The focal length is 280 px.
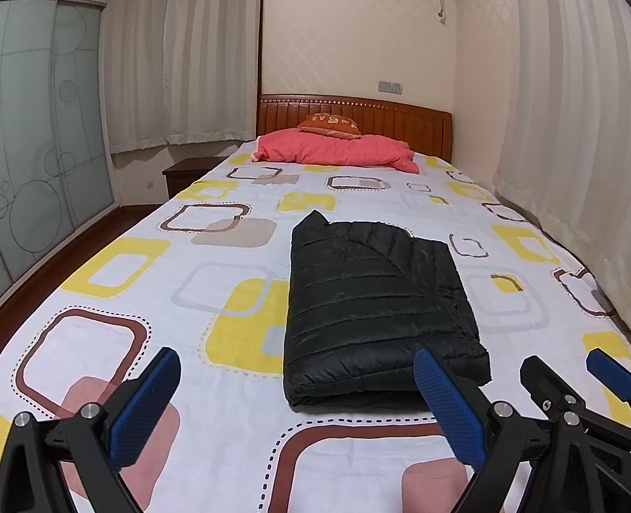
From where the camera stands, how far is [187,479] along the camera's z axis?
0.691ft

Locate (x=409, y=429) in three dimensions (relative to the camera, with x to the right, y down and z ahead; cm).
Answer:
(11.9, 20.9, 28.9)

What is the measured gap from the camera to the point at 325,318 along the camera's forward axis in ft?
1.137

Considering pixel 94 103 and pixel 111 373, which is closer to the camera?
pixel 111 373

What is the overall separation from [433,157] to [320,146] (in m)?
0.828

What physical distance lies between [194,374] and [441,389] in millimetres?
346

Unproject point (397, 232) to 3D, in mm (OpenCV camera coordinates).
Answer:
(149, -44, 500)

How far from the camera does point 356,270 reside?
16.39 inches

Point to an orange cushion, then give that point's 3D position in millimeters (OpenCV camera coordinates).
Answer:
[329, 124], at (90, -753, 1493)

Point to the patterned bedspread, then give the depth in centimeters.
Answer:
(152, 324), 40.2 centimeters

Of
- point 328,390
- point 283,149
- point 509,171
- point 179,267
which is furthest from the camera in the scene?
point 283,149

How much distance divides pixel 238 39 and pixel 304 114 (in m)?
0.734

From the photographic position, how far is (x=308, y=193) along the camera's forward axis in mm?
984

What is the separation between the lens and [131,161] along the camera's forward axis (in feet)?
6.394

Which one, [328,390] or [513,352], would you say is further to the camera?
[513,352]

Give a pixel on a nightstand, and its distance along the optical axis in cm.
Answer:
(188, 171), 165.7 cm

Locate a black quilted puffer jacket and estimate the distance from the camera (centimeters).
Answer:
(373,306), 35.1 centimeters

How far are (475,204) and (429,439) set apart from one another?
1.064 m

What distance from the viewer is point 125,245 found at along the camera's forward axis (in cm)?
61.8

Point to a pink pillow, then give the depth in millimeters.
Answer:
(335, 152), 1426 millimeters

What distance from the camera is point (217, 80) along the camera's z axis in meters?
1.600

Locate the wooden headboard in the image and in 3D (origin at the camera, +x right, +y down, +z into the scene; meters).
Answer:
(383, 122), at (0.480, -0.927, 1.769)

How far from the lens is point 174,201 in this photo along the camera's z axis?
90.0 cm
